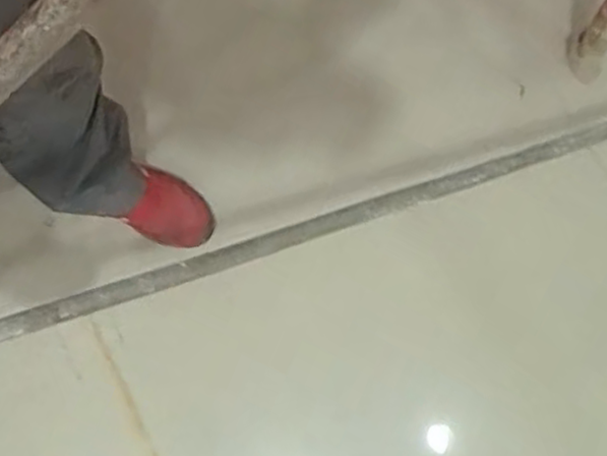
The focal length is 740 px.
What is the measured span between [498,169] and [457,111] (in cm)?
35.3

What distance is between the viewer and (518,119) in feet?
3.731

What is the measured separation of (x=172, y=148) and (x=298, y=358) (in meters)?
0.427

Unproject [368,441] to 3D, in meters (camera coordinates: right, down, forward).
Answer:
(0.109, 0.355, 1.232)

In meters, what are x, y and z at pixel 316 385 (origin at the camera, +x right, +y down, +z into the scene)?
(0.023, 0.271, 1.272)

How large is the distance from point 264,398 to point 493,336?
40.2 centimetres

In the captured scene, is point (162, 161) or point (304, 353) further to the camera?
point (304, 353)

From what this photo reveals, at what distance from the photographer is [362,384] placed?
127.0cm

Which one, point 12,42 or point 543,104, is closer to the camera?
point 12,42

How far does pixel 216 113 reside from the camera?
117.3cm

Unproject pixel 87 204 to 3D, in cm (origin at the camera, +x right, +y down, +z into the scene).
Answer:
(-29.8, -3.3, 101.8)

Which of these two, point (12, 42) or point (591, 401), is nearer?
point (12, 42)

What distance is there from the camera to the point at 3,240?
1152 mm

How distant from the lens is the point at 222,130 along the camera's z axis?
1.167 m

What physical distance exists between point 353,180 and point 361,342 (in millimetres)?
323

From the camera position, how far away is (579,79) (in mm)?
1150

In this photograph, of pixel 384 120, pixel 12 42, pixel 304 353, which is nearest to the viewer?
pixel 12 42

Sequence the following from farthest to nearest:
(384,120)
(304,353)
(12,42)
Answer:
(304,353), (384,120), (12,42)

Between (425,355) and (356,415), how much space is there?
6.15 inches

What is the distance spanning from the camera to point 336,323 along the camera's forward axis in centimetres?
130.5

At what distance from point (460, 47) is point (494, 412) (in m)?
0.593

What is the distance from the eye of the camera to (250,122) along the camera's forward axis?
116.5 centimetres

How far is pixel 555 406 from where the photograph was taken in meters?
1.189
